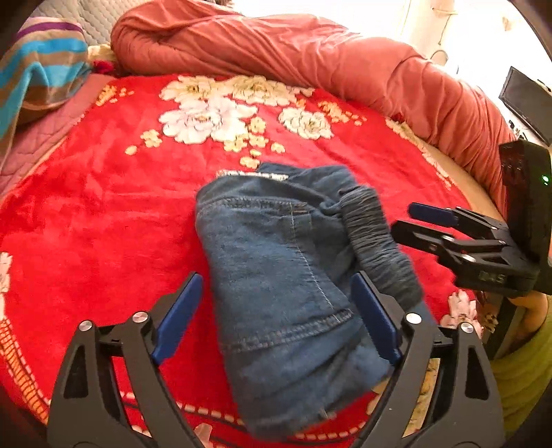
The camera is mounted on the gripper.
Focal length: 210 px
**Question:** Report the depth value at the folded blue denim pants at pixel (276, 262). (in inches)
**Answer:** 5.2 in.

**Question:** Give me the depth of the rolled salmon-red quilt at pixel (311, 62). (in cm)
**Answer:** 43.6 cm.

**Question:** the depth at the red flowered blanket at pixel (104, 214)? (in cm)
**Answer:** 17.0 cm.

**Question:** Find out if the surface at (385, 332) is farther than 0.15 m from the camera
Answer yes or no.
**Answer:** No.

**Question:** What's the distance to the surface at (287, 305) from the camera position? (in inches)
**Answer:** 4.5 in.

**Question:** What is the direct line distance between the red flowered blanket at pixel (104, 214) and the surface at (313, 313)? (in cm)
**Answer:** 21.8 cm.

